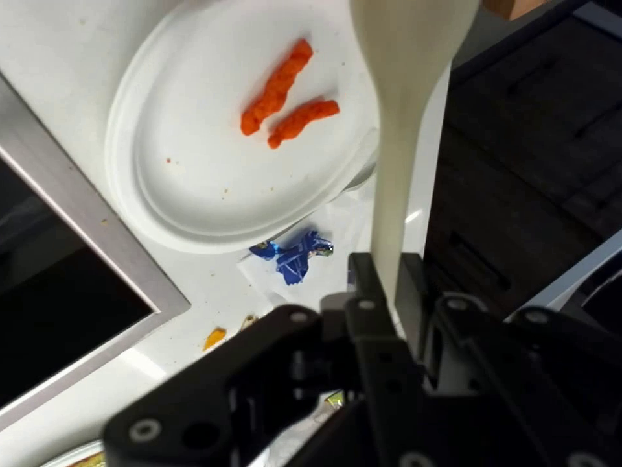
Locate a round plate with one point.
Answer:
(202, 168)

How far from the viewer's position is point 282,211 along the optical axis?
0.266m

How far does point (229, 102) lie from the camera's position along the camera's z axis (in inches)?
7.96

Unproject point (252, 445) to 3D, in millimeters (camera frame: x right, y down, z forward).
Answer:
(-13, 45, 101)

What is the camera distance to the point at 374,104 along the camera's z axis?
0.810 feet

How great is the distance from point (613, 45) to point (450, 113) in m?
0.641

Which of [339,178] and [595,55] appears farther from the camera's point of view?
[595,55]

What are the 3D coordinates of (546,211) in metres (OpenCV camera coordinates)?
(0.692, -0.066, 1.422)

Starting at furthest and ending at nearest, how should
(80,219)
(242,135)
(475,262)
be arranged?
(475,262)
(242,135)
(80,219)

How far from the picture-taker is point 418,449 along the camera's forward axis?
0.234 feet

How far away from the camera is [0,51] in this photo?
141 millimetres

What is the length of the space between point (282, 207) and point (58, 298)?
15.0 centimetres

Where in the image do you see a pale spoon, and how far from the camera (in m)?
[398, 136], 0.151 m

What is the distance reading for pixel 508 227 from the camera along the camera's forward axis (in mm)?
1413

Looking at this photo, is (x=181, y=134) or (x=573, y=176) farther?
(x=573, y=176)

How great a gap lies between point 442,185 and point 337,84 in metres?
1.356

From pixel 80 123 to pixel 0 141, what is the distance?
0.086ft

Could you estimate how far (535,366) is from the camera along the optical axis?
0.319 feet

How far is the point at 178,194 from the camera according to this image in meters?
0.219
